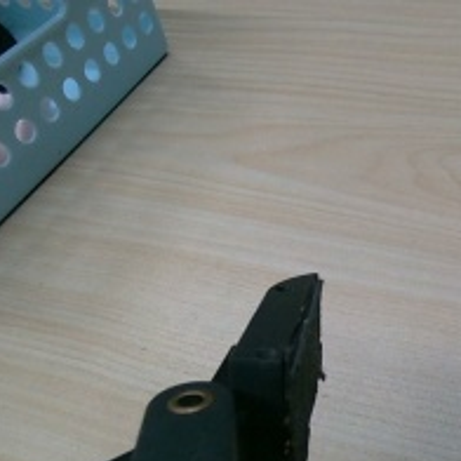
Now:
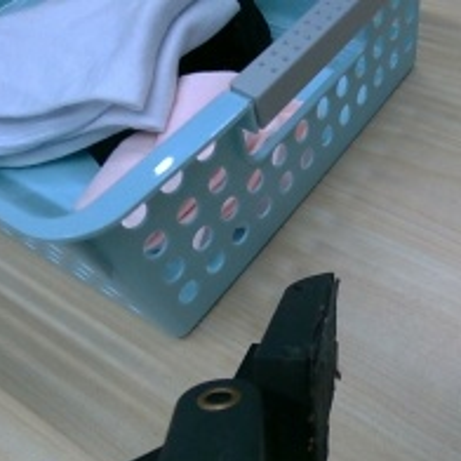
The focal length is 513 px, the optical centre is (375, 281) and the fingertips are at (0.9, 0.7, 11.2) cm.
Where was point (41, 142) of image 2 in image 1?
out of view
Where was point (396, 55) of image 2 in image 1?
[131, 34]
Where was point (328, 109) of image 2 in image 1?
[38, 78]
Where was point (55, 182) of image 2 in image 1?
out of view
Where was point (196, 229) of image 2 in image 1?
out of view
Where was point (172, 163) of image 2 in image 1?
out of view
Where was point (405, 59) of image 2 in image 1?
[149, 42]
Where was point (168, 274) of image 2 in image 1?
out of view
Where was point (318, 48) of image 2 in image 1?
out of view
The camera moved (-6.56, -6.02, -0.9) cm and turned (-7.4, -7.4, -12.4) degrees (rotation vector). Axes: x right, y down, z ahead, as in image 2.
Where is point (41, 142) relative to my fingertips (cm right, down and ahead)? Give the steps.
Same point in image 1: out of view, so can't triangulate
Depth by eye: about 23.6 cm
Right of the camera: about -15.5 cm
Down from the camera: about -6.5 cm
From the fingertips = (right, down, depth) - fingertips = (-15.5, -6.5, 23.6) - (0.9, 0.7, 11.2) = (-16.4, -7.2, 12.4) cm
If I closed now, would that point be between the fingertips? no
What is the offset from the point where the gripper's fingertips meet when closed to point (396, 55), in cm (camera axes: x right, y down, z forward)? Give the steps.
Same point in image 1: (131, 34)
Lens distortion: small
With the camera's turn undone = (131, 34) rotated by (7.4, 7.4, 12.4) degrees = (258, -82)
Shift in x = 258 - 396 = -138 px
Pixels from centre = 258 - 375 = -117 px
Depth = (focal length * move right - pixels from centre * move ahead) / shift = (513 * (-6.56) - (-117) * (-0.9)) / (-138) = (-3365.28 - 105.3) / (-138) = -3470.58 / (-138) = 25.1 cm
Right of the camera = (x - centre x) * depth / focal length = (396 - 375) * 25.1 / 513 = 1.0 cm
Down from the camera = (y - centre y) * depth / focal length = (55 - 281) * 25.1 / 513 = -11.1 cm
From the fingertips = (right, down, depth) - fingertips = (1.0, -11.1, 25.1) - (0.9, 0.7, 11.2) = (0.1, -11.8, 13.9) cm
If I closed now, would that point be between the fingertips? no
